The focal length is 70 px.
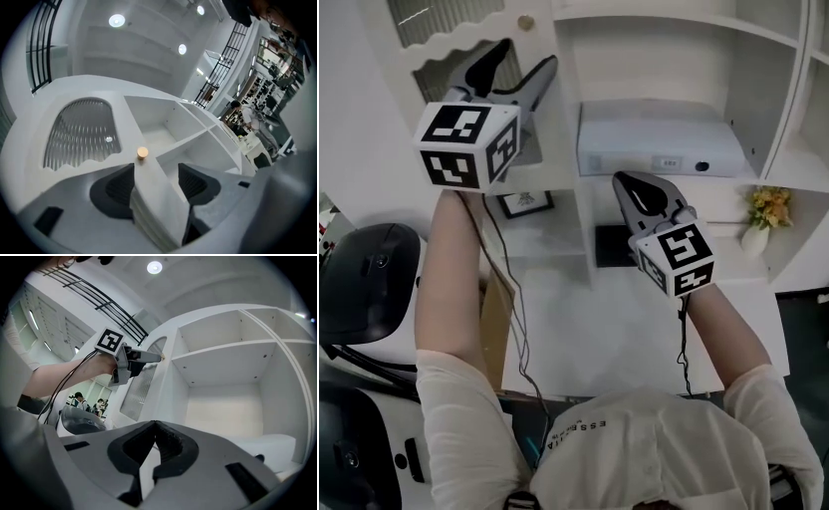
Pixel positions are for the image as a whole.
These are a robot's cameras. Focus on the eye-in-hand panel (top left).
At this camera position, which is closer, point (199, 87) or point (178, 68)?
point (178, 68)

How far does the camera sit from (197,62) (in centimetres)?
392.4

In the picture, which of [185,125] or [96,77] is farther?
[96,77]

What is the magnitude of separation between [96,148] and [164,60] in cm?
565.8

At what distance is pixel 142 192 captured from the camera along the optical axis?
0.327ft

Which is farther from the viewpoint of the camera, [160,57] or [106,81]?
[160,57]

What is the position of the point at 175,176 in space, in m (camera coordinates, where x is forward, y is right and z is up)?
(0.378, 0.106, -0.279)

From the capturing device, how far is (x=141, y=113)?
1.548 ft

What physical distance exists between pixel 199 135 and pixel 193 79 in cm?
663.4

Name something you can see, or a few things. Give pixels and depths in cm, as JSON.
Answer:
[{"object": "knob", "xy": [142, 152], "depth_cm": 13.4}]

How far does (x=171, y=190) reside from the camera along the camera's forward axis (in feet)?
0.380

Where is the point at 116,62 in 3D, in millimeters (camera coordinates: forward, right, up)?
(2796, -2105, 3308)

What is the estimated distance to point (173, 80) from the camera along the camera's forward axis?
497.5 cm

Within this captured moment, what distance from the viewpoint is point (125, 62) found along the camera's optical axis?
3.052 m

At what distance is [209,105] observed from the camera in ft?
11.949

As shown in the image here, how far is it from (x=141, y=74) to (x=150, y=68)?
0.675 meters

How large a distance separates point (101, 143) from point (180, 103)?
1.971ft

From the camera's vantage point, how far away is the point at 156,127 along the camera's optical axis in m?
0.620
